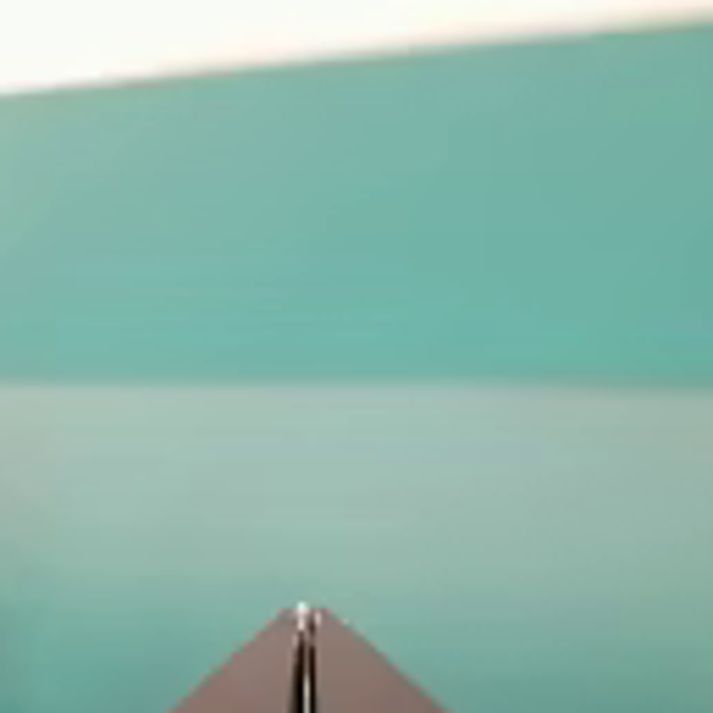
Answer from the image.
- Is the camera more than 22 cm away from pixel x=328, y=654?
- Nope.
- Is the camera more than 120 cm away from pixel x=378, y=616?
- Nope.
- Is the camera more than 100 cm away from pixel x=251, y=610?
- Nope.
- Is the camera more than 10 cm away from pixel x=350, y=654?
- Yep.
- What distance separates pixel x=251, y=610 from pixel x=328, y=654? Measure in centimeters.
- About 51.3 cm.
